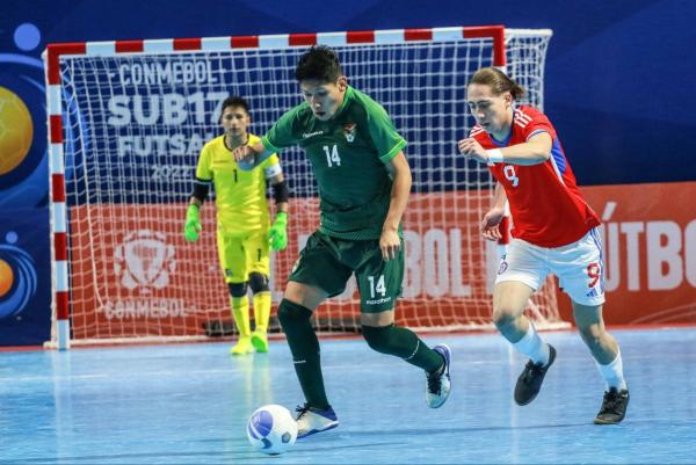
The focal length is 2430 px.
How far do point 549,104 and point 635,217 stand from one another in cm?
328

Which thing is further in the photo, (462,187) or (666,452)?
(462,187)

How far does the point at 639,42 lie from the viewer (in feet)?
93.9

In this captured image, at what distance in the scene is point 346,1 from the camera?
1110 inches

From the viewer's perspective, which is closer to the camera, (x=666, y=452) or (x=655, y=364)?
(x=666, y=452)

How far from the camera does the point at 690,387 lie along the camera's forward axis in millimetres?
15602

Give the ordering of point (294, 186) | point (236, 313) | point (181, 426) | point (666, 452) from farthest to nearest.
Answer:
point (294, 186)
point (236, 313)
point (181, 426)
point (666, 452)

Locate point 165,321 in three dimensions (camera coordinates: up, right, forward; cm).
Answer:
(-94, -192, 2555)

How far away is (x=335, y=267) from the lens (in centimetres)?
1270

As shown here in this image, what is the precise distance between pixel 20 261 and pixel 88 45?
2650mm

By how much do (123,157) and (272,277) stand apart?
10.3ft

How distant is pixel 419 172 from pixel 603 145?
8.97 feet

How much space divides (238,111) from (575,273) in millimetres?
9159

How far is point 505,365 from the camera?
1872 centimetres

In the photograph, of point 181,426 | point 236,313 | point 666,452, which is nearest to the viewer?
point 666,452

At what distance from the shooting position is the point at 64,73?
27.7 meters

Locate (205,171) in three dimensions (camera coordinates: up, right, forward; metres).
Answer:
(0.57, -1.32, 22.56)

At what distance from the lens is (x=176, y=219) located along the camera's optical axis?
25.7 meters

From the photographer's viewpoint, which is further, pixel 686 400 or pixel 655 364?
pixel 655 364

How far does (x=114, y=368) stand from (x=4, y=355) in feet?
12.7

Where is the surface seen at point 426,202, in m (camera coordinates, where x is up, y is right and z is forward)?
(0.32, 0.83, 25.80)

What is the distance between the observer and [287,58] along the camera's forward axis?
28062mm

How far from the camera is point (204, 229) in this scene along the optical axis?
25922 millimetres
